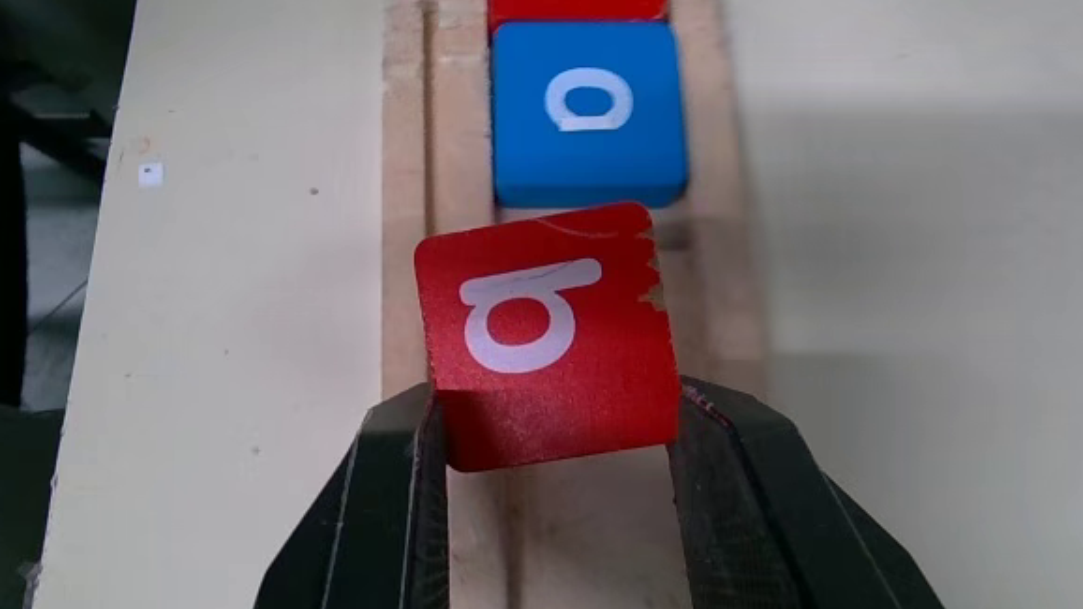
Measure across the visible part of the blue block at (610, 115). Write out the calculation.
Actual size ≈ 3.2 cm
Edge pixels: (493, 115), (682, 115)
Apparent size = 682 - 493 = 189 px
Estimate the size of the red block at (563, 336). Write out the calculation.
Actual size ≈ 3.1 cm
Edge pixels: (430, 360), (667, 319)
Apparent size = sqrt((667 - 430)^2 + (360 - 319)^2) = 241 px
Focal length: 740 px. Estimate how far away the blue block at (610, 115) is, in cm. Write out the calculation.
Depth = focal length * actual size / apparent size = 740 * 3.2 / 189 = 12.5 cm
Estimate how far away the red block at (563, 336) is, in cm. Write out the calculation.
Depth = focal length * actual size / apparent size = 740 * 3.1 / 241 = 9.5 cm
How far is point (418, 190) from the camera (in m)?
0.129
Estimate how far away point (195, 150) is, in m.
0.139
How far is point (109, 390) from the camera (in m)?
0.128
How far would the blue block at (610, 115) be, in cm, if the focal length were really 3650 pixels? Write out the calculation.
Depth = focal length * actual size / apparent size = 3650 * 3.2 / 189 = 61.8 cm
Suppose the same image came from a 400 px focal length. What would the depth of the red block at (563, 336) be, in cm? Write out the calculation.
Depth = focal length * actual size / apparent size = 400 * 3.1 / 241 = 5.1 cm
